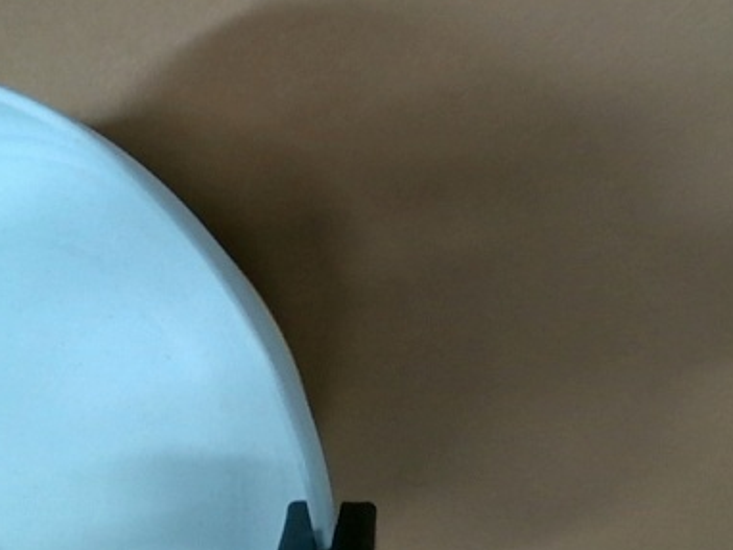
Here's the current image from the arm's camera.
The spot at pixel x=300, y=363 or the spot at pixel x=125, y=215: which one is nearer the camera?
The spot at pixel x=125, y=215.
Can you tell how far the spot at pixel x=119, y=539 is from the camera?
Roughly 20.9 centimetres.
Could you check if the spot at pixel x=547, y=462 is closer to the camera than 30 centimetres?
Yep.
